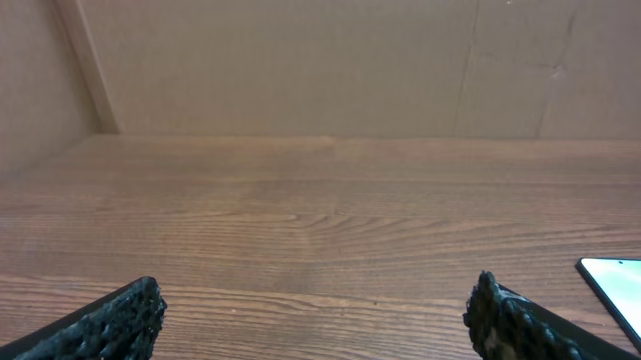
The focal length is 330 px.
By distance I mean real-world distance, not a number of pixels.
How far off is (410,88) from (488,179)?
0.21 metres

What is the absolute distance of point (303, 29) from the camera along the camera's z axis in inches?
21.45

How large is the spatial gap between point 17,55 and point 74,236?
37.5 centimetres

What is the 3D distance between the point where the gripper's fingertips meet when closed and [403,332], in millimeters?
208

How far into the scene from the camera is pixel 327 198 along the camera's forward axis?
0.44 m

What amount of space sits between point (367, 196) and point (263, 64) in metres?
0.31

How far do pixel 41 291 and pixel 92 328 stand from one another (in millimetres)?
351

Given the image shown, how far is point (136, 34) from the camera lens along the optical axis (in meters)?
0.58

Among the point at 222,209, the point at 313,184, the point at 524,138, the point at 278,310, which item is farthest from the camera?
the point at 524,138

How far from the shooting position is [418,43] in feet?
1.76

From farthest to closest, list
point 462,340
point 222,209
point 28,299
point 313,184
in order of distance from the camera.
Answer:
point 313,184 → point 222,209 → point 28,299 → point 462,340

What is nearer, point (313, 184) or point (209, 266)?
point (209, 266)

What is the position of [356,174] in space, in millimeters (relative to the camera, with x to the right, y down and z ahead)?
(53, -9, 498)

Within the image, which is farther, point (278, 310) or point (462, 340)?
point (278, 310)

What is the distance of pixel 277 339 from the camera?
267mm

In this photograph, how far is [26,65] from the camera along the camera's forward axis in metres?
0.55

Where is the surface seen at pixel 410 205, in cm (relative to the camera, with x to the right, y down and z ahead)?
(11.5, 3.2, 42.2)

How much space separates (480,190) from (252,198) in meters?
0.31

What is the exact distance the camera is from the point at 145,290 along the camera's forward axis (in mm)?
87

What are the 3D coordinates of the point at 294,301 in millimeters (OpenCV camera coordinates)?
(-24, 111, 299)

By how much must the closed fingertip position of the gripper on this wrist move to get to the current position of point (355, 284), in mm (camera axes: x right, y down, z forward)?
(33, 67, 219)

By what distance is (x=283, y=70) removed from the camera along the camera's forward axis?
1.908 feet

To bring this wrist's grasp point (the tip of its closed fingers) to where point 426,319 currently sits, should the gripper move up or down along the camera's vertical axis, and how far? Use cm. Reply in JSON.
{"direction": "down", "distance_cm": 8.6}

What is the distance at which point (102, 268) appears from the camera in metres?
0.34

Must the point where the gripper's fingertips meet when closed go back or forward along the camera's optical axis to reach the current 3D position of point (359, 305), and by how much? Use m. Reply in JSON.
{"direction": "forward", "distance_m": 0.197}

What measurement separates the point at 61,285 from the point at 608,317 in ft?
1.67
